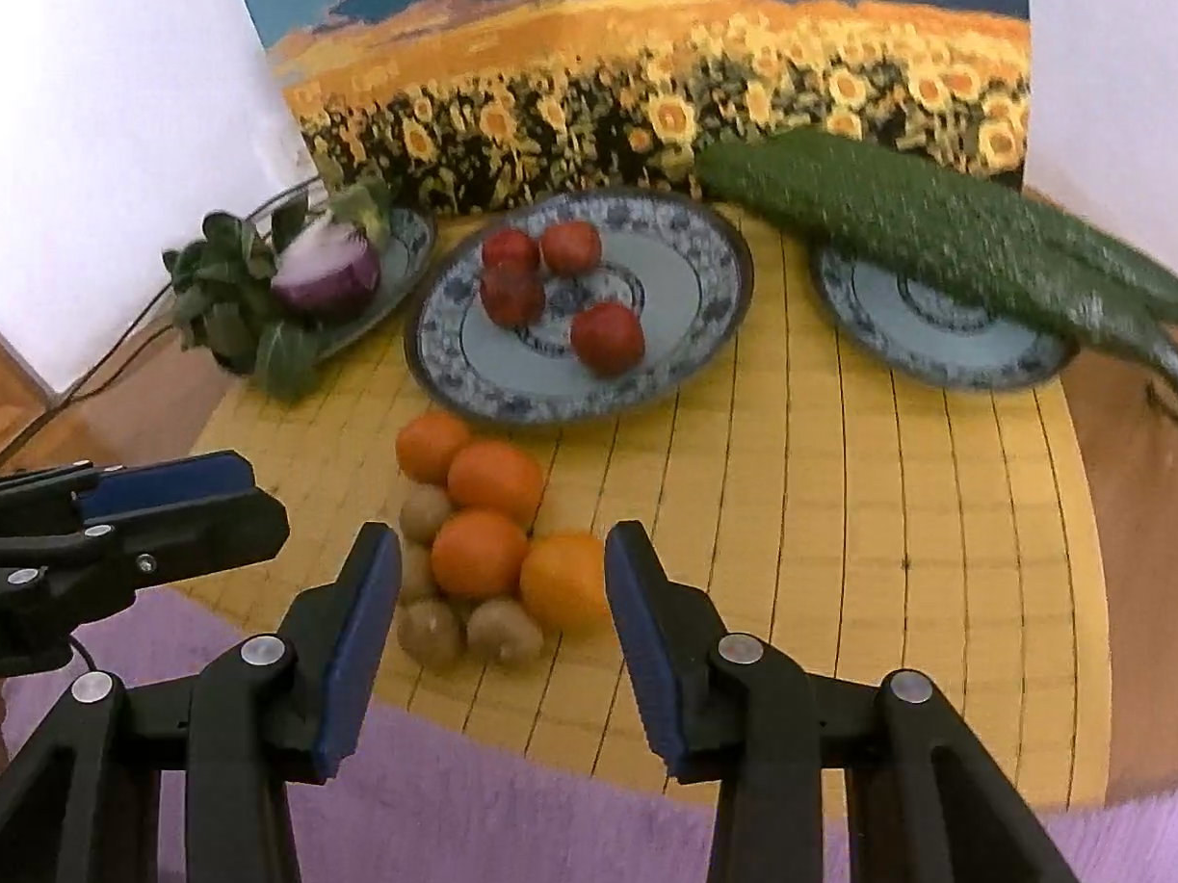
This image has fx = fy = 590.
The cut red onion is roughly 5.8 cm across.
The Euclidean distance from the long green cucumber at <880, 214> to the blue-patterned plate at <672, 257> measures 11.5 cm.
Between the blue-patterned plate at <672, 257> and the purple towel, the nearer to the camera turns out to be the purple towel.
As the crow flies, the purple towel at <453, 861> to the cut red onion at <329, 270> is 28.4 cm.
